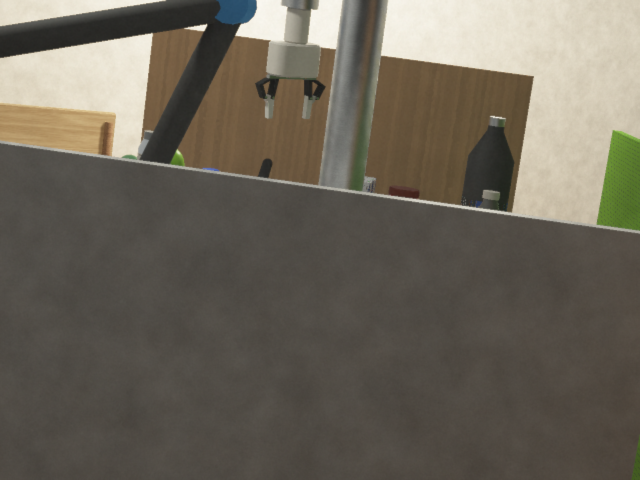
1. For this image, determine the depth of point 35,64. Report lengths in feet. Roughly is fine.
around 15 feet
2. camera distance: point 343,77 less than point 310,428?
no
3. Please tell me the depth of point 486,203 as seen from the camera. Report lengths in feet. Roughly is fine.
around 7 feet
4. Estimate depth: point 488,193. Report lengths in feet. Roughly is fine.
around 7 feet
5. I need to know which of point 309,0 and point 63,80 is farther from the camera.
point 63,80
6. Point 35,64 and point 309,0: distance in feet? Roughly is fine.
around 9 feet
